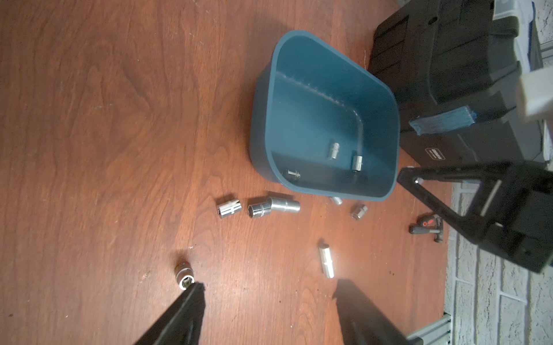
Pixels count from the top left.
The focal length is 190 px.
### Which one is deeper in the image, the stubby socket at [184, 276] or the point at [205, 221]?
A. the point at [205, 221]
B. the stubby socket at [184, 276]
A. the point at [205, 221]

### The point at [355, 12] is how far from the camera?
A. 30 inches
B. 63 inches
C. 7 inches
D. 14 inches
D. 14 inches

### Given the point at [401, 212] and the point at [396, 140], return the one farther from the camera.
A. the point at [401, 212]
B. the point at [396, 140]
A. the point at [401, 212]

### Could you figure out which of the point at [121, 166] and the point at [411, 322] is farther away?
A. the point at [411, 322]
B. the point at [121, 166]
A. the point at [411, 322]

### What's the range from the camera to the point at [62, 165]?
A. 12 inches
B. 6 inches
B. 6 inches

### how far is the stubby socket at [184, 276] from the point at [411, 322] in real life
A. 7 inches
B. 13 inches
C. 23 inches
C. 23 inches

